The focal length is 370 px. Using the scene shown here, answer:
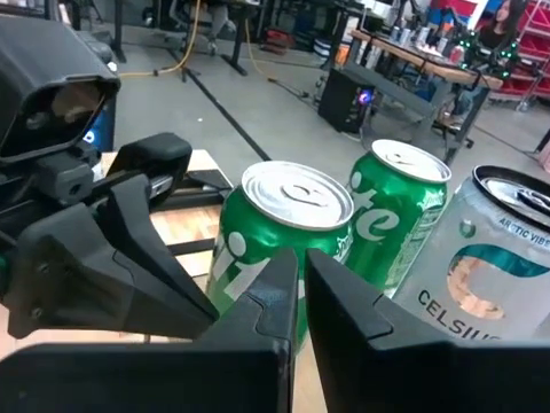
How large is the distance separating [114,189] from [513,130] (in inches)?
221.11

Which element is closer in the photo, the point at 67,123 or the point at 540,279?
the point at 540,279

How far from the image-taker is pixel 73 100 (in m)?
0.148

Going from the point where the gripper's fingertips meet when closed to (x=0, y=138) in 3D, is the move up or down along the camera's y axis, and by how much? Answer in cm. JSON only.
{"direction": "up", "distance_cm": 4.3}

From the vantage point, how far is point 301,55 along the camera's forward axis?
538.3cm

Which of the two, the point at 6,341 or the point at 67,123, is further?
the point at 6,341

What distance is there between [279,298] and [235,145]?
2.682m

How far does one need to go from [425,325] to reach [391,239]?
18.6 cm

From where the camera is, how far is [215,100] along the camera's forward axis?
10.953 feet

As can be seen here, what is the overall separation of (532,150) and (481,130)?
569 mm

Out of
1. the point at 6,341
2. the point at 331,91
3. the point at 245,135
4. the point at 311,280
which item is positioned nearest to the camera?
the point at 311,280

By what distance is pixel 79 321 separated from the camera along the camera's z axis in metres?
0.159

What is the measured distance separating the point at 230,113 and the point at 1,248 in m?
3.136

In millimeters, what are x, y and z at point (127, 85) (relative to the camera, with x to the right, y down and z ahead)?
(-1261, -1036, 3165)

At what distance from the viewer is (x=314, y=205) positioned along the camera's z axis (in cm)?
16.7

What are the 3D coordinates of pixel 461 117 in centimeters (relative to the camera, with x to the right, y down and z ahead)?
(171.4, -81.8, 342.0)

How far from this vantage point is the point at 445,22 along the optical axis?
3.179m

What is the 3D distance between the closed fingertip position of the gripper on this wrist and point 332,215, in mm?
60

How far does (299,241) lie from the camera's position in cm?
15.5

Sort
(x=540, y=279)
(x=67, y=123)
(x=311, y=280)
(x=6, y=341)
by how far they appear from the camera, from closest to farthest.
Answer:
1. (x=311, y=280)
2. (x=540, y=279)
3. (x=67, y=123)
4. (x=6, y=341)

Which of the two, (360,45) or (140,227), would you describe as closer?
(140,227)

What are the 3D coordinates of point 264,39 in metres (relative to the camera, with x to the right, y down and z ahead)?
(-0.150, -2.284, 5.077)

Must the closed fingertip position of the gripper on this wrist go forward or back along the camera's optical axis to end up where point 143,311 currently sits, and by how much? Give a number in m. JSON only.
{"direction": "forward", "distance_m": 0.046}

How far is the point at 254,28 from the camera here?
4.931 metres

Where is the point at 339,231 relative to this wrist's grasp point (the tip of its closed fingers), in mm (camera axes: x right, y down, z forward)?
(18, -7, 55)

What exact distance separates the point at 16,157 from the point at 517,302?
20.4 cm

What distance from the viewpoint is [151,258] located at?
0.547 feet
